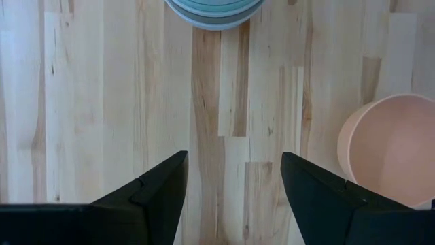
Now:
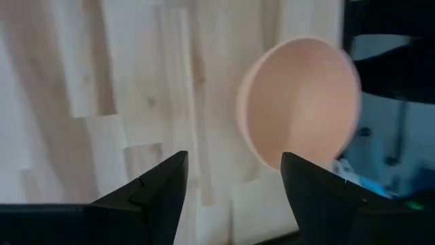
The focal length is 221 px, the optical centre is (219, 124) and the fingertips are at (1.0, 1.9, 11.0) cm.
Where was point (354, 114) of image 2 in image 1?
out of view
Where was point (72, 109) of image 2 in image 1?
[218, 129]
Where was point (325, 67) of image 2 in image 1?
[424, 119]
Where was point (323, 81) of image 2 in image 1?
[421, 131]
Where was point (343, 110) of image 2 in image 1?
out of view
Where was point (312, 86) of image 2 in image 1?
[407, 134]
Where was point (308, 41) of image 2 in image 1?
[408, 98]
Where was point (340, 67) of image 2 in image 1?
out of view
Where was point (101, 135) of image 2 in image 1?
[232, 150]
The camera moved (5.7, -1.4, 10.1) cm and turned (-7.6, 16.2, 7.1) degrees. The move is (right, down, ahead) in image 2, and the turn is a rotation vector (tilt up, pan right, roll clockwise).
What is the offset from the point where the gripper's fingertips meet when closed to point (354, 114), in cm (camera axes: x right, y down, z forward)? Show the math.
Same point in image 1: out of view, so can't triangulate
Depth ≈ 26.1 cm
Right of the camera ≈ 16.2 cm
Down from the camera ≈ -1.2 cm
From the fingertips = (right, down, depth) - fingertips = (16.2, -1.2, 26.1) - (1.0, 1.9, 11.0) = (15.2, -3.1, 15.1) cm
Would closing now pinch that exact spot? no
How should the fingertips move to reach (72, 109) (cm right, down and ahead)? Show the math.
Same point in image 1: (218, 129)
Lens distortion: small
With the camera's turn undone = (218, 129) rotated by (7.6, -16.2, -7.1) degrees = (152, 103)
Parallax in x = 152 - 72 = 80 px
Pixels from centre = 152 - 219 = -67 px
Depth = (focal length · move right - pixels from centre · move ahead) / parallax = (221 · 5.7 - (-67) · 10.1) / 80 = (1259.7 - (-676.7)) / 80 = 1936.4 / 80 = 24.2 cm
Right of the camera ≈ -16.3 cm
Down from the camera ≈ -1.7 cm
From the fingertips = (right, down, depth) - fingertips = (-16.3, -1.7, 24.2) - (1.0, 1.9, 11.0) = (-17.3, -3.6, 13.2) cm
Would closing now pinch that exact spot? no
